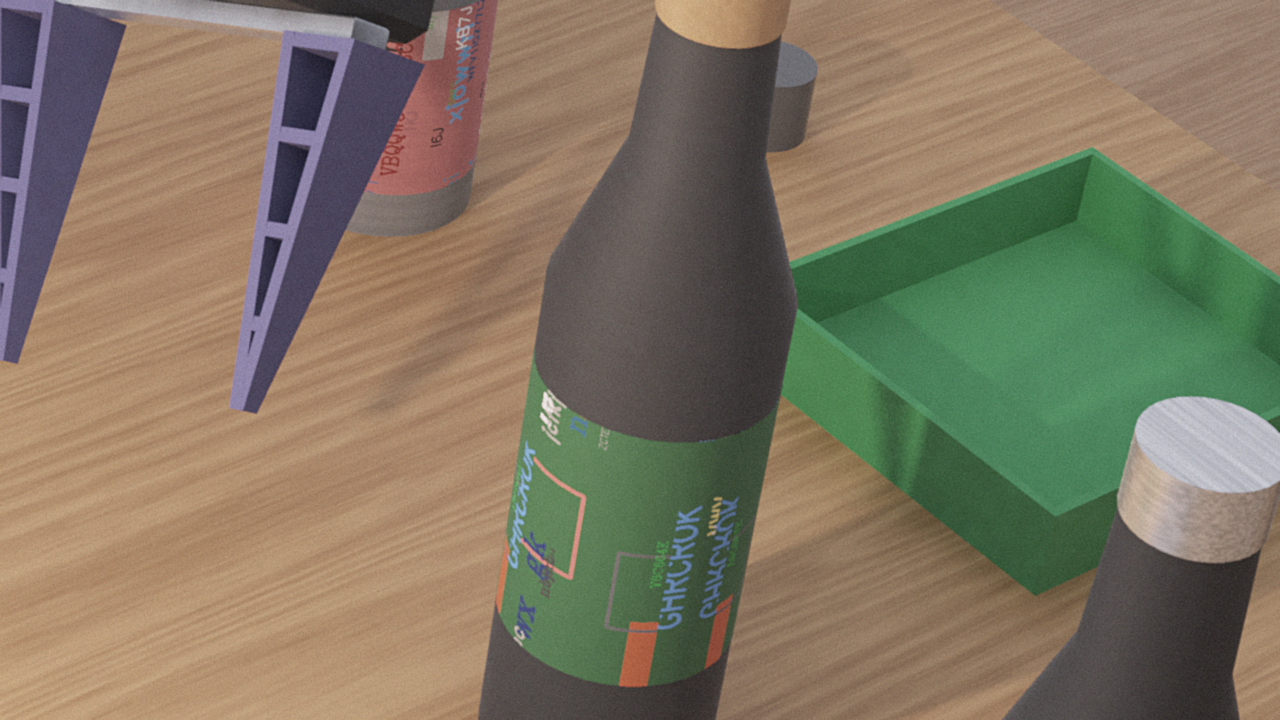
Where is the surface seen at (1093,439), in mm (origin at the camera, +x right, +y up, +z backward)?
(130, -23, -1167)

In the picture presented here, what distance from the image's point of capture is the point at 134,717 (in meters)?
1.018

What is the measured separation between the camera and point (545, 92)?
128.2cm

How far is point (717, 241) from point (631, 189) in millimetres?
23

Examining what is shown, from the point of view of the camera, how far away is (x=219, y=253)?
118.6cm

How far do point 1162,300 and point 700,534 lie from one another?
30.4 centimetres

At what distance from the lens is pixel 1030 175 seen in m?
1.230

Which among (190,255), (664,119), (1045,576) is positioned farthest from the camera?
(190,255)

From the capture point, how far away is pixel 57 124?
3.215ft

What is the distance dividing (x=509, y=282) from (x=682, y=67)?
0.293 metres

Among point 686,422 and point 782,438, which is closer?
point 686,422

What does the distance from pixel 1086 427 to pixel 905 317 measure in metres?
0.068

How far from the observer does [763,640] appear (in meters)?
1.077

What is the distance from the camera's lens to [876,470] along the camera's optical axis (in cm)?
114.5

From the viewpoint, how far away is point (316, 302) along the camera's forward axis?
1.173m

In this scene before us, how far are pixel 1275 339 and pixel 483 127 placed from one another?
0.252 meters

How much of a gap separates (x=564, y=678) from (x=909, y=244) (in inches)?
10.17

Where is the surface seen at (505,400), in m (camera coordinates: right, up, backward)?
(-0.038, -0.011, -1.147)

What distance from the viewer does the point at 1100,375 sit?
3.914 feet

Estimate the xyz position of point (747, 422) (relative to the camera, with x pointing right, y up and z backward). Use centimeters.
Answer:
(2.5, -1.5, -95.5)

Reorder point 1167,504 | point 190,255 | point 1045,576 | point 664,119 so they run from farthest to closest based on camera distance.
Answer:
point 190,255
point 1045,576
point 664,119
point 1167,504

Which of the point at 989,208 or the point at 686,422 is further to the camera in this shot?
the point at 989,208
